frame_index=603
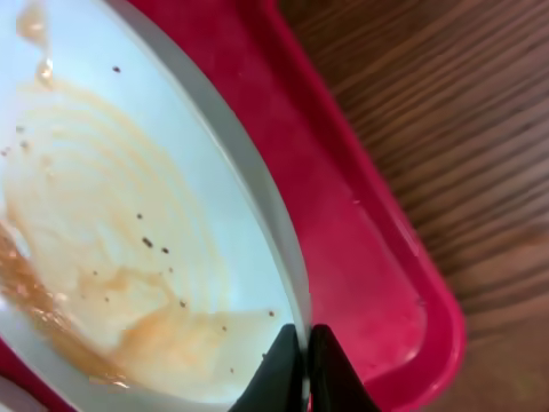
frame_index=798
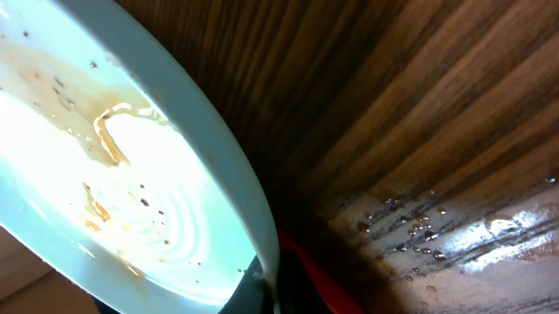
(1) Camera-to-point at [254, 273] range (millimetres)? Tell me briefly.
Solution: Estimated at 72 millimetres.
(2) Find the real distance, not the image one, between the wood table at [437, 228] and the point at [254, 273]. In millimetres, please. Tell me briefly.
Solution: About 50 millimetres, straight-line.
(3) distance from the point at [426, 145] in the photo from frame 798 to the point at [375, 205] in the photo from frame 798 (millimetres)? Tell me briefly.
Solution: That's roughly 25 millimetres.
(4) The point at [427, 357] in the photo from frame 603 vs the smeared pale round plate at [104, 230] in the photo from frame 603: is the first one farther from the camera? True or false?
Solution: True
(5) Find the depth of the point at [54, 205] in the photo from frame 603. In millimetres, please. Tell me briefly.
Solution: I'd estimate 142 millimetres.
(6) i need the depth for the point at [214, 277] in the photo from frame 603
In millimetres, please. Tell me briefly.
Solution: It's about 129 millimetres away.
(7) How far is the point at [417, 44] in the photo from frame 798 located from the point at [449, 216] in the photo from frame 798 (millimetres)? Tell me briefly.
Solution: About 44 millimetres apart.
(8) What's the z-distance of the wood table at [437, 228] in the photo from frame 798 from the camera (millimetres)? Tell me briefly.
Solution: I'd estimate 76 millimetres.
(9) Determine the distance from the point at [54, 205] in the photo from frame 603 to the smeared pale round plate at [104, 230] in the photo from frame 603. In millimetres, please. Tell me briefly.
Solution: Close to 21 millimetres.
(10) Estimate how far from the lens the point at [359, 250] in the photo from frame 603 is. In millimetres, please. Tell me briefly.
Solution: I'd say 174 millimetres.
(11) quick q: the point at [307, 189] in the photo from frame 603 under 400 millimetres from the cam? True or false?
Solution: True
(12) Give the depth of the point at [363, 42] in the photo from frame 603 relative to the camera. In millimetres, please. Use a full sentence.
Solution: The point at [363, 42] in the photo from frame 603 sits about 147 millimetres away.
